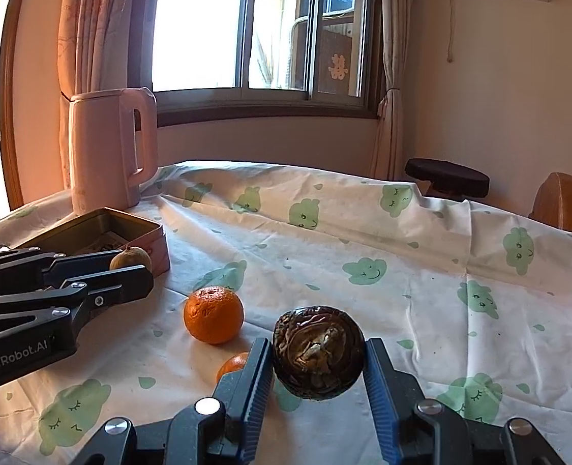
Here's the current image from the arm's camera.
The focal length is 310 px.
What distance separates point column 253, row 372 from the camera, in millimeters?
88
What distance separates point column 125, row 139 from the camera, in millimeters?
466
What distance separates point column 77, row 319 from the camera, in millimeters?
106
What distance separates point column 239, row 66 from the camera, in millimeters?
1431
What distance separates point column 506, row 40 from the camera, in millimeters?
1554
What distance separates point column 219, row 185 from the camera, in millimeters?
490
